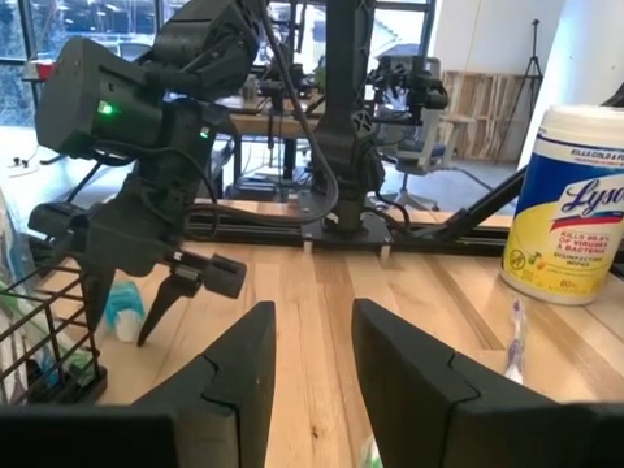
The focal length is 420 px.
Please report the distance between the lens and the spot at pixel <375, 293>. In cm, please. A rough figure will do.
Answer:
49 cm
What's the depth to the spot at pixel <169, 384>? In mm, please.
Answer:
62 mm
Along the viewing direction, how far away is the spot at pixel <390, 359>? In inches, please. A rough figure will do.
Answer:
3 in
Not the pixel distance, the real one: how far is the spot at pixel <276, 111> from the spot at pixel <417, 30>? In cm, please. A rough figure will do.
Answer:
290 cm
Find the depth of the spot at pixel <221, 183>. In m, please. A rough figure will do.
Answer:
2.53 m
